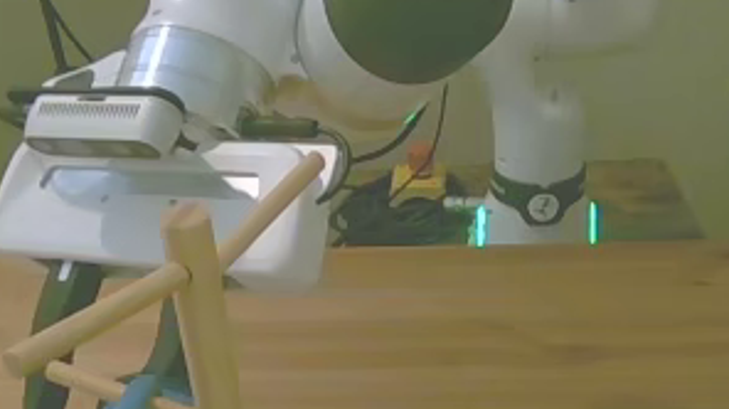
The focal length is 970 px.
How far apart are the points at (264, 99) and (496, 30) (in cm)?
13.2
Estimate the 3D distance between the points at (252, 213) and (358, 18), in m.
0.131
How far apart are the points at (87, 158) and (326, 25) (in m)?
0.153
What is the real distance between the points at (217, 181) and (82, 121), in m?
0.093
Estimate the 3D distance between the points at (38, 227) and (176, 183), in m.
0.084
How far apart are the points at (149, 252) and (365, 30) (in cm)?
16.6
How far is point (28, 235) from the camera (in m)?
0.527
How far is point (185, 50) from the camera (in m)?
0.506
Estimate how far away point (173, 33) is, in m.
0.509
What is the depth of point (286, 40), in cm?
56.2
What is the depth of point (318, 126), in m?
0.504
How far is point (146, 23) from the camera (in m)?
0.524
